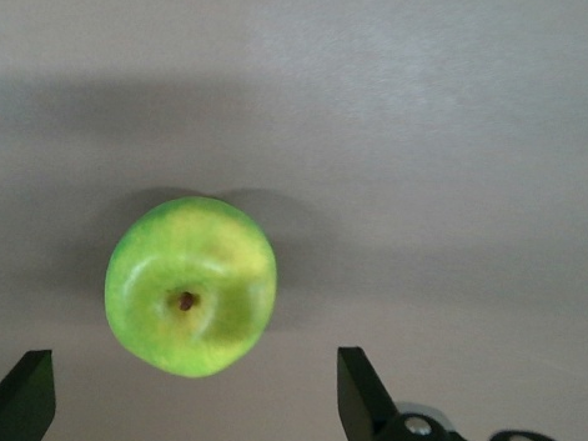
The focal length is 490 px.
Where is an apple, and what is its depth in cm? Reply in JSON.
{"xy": [192, 270], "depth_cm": 20.1}
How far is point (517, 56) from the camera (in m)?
0.24
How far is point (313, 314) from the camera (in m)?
0.27
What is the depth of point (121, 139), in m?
0.26
